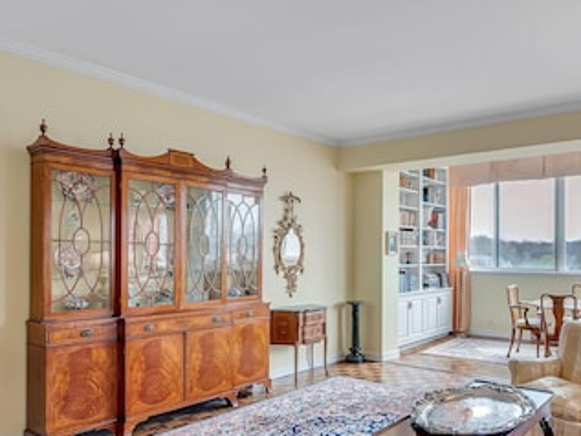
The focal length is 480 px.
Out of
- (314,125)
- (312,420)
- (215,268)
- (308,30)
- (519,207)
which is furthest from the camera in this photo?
(519,207)

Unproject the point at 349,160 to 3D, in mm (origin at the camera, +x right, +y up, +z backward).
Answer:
(775, 705, -6036)

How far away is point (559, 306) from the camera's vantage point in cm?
479

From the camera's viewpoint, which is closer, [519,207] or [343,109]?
[343,109]

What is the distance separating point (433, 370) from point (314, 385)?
1.44 metres

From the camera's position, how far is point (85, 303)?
12.9 ft

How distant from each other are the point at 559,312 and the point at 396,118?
2.80 m

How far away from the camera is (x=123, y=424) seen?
3.78 m

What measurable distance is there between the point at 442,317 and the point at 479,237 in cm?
154

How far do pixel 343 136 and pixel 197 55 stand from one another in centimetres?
241

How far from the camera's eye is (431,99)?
430cm

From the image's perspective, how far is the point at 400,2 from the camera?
276 cm

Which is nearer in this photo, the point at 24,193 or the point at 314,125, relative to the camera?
the point at 24,193

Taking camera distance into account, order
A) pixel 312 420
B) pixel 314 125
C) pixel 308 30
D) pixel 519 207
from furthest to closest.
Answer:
pixel 519 207
pixel 314 125
pixel 312 420
pixel 308 30

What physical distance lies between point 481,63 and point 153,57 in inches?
94.1

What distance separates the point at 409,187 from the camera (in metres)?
7.13

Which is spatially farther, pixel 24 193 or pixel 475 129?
pixel 475 129

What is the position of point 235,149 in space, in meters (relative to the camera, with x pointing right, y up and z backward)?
(-0.47, 0.66, -5.14)

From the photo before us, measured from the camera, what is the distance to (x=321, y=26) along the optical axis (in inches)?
124

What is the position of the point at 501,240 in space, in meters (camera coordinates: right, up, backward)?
(3.52, -0.36, -7.46)

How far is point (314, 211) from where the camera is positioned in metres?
5.83

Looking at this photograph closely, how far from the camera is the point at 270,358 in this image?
514 cm

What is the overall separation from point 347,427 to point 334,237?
113 inches
